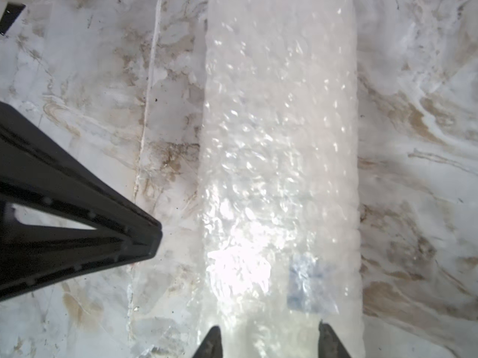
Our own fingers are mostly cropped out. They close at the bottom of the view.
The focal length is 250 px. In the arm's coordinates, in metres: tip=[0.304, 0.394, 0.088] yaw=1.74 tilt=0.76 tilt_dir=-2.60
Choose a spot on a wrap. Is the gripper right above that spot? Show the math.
Wrap: pixel (278, 130)
Where the gripper would land: (307, 308)
Gap right in the image: about -0.003 m
Gap up in the image: about 0.089 m
Image right, in the arm's axes = (cos(yaw), sin(yaw)) = (cos(1.74), sin(1.74)) = (-0.168, 0.986)
Image up, in the arm's axes = (-sin(yaw), cos(yaw)) = (-0.986, -0.168)
Move = gap right * image right + gap up * image up = -0.003 * (-0.168, 0.986) + 0.089 * (-0.986, -0.168) = (-0.087, -0.018) m
New position = tip + move = (0.304, 0.394) + (-0.087, -0.018) = (0.217, 0.376) m
Distance to move = sqrt((-0.087)^2 + (-0.018)^2) = 0.089 m
Lined up (within 0.02 m)? 0.089 >= 0.02, so no
